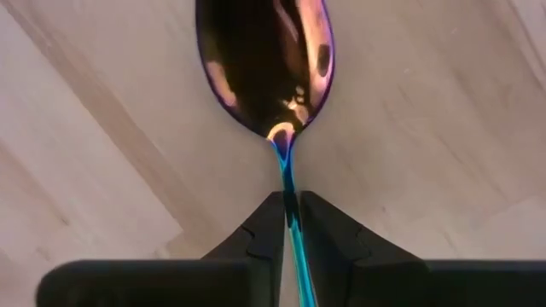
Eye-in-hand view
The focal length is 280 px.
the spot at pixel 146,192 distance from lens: 11.6 centimeters
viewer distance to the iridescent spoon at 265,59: 9.3 centimeters
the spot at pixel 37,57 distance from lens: 10.7 centimeters
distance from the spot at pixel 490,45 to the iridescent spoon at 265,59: 7.1 centimeters
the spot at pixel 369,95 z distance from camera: 9.4 centimeters
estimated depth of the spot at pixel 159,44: 9.9 centimeters
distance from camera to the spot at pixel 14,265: 13.7 centimeters
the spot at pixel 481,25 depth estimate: 8.5 centimeters
